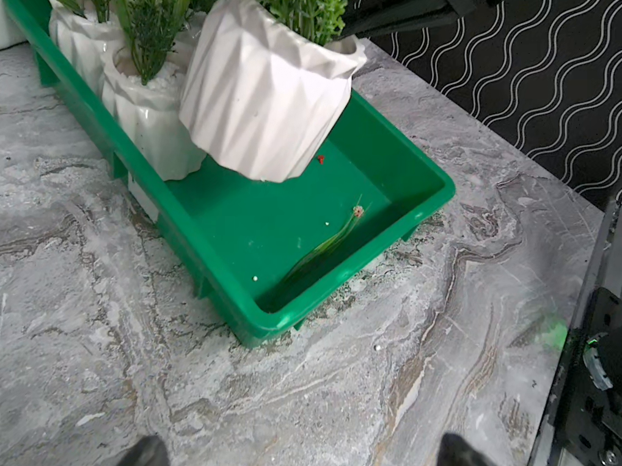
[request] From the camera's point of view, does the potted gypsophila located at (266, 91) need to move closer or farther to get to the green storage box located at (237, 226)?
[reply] farther
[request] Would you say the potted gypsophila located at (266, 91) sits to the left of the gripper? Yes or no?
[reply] yes
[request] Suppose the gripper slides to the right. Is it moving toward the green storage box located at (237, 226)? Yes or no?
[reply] no
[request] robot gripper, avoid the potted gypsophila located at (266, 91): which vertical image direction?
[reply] down
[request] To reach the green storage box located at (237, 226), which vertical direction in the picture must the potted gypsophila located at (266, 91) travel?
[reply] down
